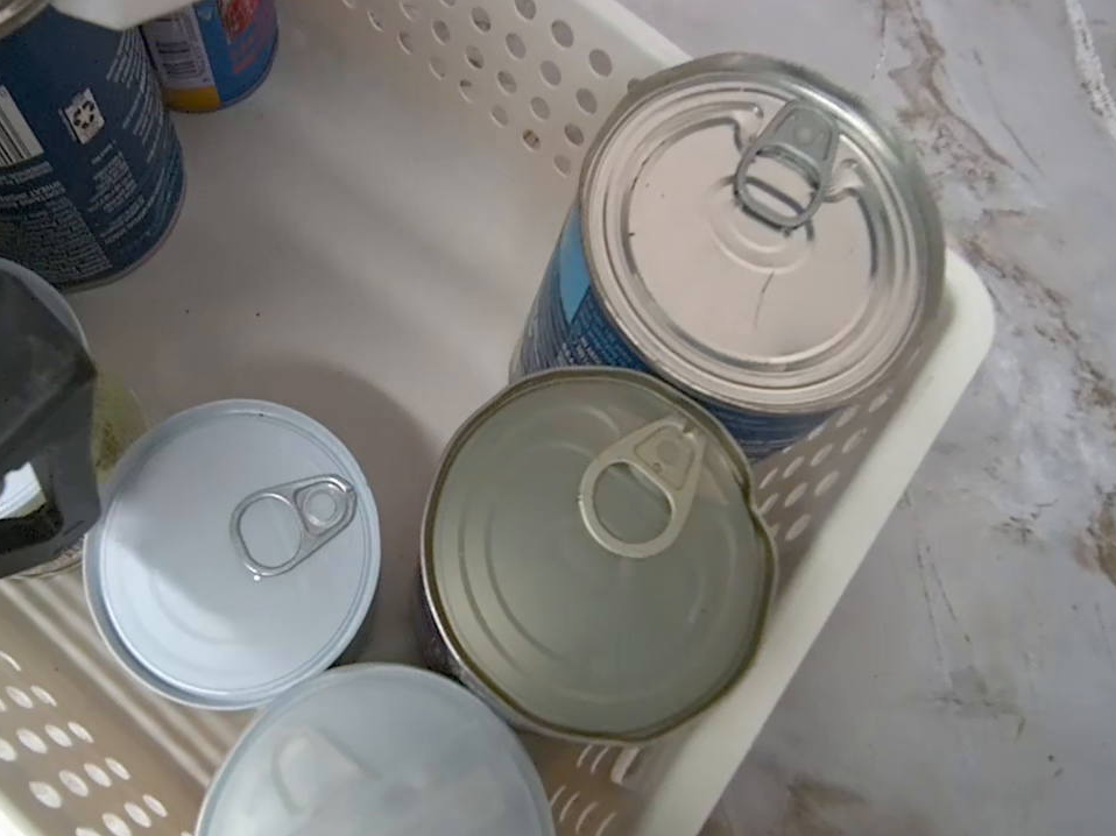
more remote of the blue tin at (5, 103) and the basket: basket
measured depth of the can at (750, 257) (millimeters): 182
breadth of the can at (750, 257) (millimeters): 84
